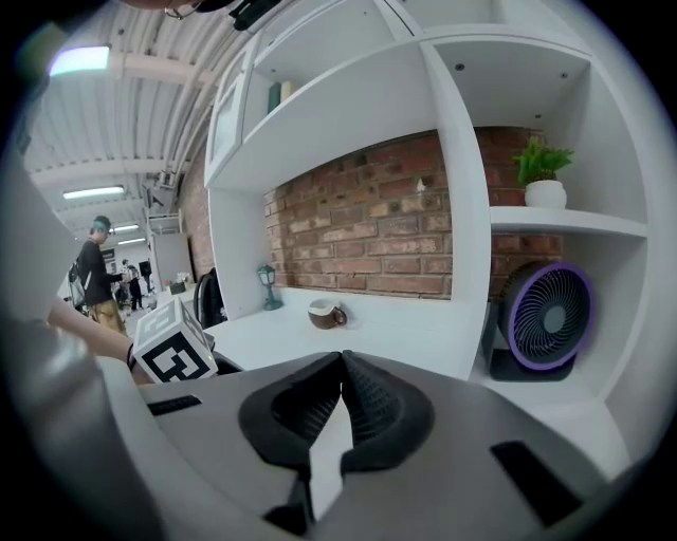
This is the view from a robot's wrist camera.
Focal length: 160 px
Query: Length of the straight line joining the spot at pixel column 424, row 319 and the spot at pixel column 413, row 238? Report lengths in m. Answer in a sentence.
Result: It comes to 0.237 metres.
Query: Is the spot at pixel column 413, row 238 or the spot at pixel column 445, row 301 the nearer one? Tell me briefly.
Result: the spot at pixel column 445, row 301
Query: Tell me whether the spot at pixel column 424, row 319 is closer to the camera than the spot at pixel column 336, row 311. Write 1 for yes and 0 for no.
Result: 1
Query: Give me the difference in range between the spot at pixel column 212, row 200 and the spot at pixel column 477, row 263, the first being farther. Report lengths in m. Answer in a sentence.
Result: The spot at pixel column 212, row 200 sits 0.337 metres further back.
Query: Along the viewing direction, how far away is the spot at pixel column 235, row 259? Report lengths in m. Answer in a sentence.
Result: It's about 0.573 metres away.
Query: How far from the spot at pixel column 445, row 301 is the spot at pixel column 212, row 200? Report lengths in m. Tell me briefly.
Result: Around 0.828 metres.
